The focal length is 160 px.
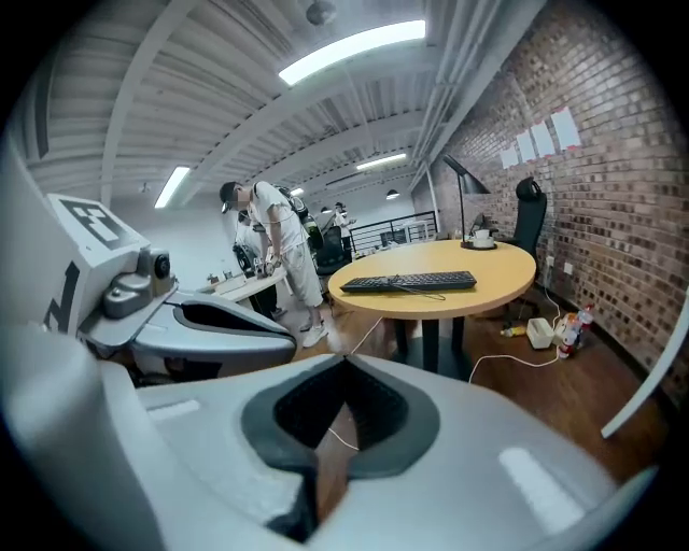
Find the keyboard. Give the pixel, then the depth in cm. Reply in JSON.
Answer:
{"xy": [409, 283], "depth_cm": 49.0}

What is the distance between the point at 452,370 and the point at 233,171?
16.033 feet

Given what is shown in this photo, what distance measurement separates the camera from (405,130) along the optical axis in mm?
2468

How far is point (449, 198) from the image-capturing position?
3.469 meters

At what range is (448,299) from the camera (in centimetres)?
38.5

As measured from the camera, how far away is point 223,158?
6.204 ft

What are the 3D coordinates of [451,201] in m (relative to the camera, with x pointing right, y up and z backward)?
(2.568, 1.769, -3.379)

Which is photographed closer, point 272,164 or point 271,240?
point 271,240

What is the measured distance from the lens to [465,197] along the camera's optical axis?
261.3 cm

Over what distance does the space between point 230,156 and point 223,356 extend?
3.218 metres

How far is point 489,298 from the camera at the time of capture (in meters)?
0.326

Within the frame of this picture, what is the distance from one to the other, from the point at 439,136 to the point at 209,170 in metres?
4.725

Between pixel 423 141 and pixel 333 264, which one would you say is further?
pixel 423 141

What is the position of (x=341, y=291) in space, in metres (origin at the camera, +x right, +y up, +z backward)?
(-0.018, -0.067, -0.627)

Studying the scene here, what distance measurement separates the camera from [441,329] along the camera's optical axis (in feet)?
4.115

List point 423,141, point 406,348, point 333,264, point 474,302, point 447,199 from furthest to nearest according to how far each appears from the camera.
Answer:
1. point 447,199
2. point 423,141
3. point 333,264
4. point 406,348
5. point 474,302

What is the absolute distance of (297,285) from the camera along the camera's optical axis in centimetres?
155.0

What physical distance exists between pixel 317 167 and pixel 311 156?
1232mm
